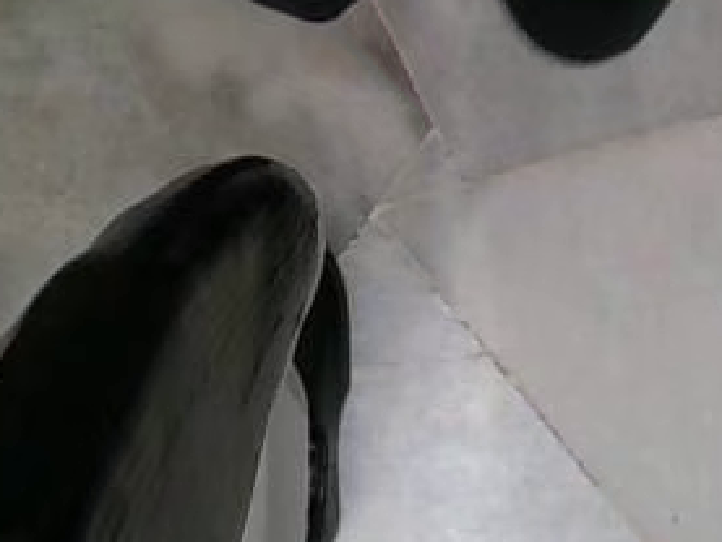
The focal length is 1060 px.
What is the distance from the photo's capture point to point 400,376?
0.662 m

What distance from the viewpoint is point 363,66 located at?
2.094ft

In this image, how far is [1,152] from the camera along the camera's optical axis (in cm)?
66.1

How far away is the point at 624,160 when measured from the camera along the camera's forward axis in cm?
63.3

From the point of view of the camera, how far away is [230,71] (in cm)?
64.4

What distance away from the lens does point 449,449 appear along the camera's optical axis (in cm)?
66.5

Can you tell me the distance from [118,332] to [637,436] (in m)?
0.618

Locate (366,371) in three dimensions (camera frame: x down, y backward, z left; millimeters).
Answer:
(61, -664, -5)

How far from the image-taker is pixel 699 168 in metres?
0.629

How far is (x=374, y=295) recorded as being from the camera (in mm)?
658

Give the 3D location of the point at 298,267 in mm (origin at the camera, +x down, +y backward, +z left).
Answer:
(-1, -104, 6)

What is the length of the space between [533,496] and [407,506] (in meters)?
0.078

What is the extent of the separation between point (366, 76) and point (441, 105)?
49 mm

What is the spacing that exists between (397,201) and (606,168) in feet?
0.426

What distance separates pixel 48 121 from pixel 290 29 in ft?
0.508

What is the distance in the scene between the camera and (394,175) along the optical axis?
64.8 centimetres

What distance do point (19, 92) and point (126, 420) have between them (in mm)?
630

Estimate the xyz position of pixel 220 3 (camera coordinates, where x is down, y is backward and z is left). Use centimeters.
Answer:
(-15.9, -63.2, 8.2)
